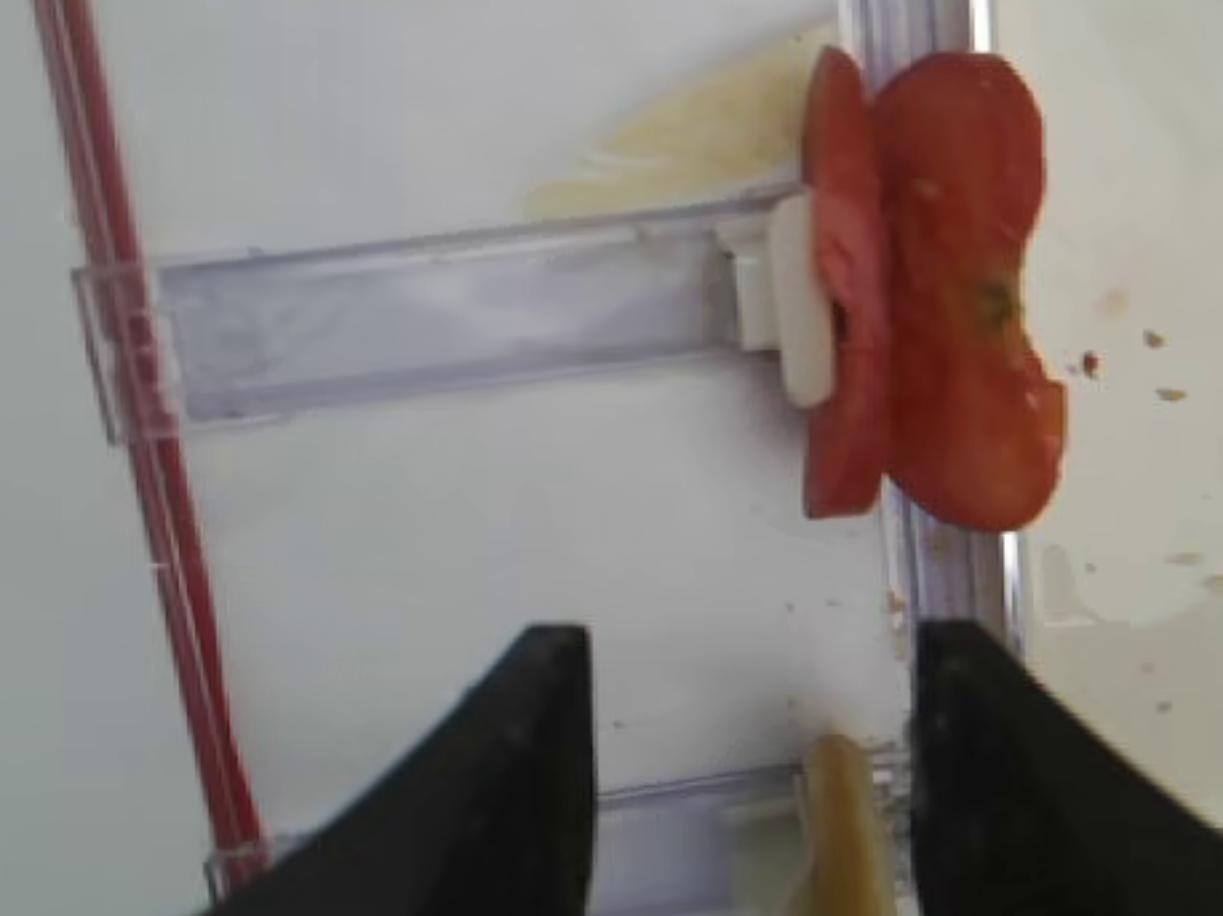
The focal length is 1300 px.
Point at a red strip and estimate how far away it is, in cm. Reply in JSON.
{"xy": [185, 610], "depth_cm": 30.0}
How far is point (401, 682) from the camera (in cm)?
30.8
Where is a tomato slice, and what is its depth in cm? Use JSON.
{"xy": [847, 425], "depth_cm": 24.5}
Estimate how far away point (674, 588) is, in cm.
30.6
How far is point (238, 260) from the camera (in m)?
0.284
